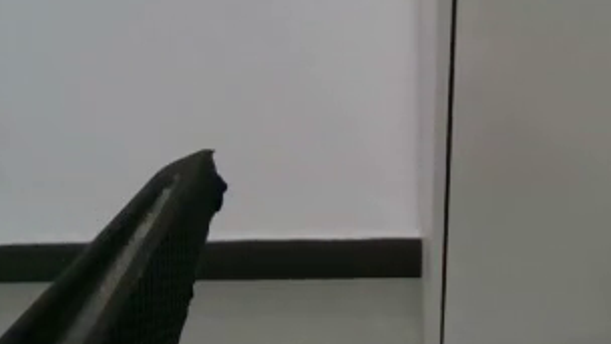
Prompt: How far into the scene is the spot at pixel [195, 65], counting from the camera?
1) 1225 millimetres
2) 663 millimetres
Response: 2

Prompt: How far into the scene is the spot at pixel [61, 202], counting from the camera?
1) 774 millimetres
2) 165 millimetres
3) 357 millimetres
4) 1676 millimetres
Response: 1

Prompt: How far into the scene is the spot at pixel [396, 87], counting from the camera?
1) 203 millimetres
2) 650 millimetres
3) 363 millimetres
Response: 2

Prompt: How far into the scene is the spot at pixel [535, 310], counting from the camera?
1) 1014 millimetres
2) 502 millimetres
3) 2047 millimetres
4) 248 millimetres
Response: 2

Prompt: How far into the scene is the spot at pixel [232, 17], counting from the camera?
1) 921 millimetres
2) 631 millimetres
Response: 2

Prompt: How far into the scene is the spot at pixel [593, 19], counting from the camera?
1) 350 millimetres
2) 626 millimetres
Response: 1

